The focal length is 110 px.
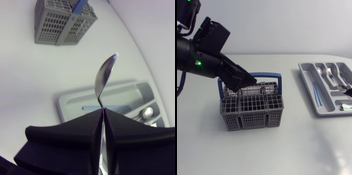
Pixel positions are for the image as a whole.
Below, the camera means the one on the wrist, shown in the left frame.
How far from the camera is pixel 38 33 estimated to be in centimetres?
23.6

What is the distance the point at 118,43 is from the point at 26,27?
16.84 inches

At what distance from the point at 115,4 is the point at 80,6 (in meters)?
0.828

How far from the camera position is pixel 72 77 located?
29.3 centimetres

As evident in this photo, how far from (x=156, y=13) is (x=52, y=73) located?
0.709 metres

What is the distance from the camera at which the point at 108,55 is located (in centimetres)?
42.4

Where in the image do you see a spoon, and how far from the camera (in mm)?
(105, 78), 109 mm

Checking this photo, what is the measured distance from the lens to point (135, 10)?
611 mm

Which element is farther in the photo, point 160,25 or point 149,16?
point 149,16

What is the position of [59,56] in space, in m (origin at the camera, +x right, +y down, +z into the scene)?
(-0.081, -0.087, 0.298)

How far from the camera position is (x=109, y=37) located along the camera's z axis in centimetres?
48.9

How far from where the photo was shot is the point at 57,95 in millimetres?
253

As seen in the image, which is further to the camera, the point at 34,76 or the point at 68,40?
the point at 68,40

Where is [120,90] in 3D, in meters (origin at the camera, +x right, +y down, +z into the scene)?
(0.102, 0.009, 0.328)

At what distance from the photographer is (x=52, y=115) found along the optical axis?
8.96 inches

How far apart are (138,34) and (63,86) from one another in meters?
0.646

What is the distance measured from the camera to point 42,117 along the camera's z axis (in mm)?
215

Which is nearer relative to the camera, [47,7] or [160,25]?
[47,7]
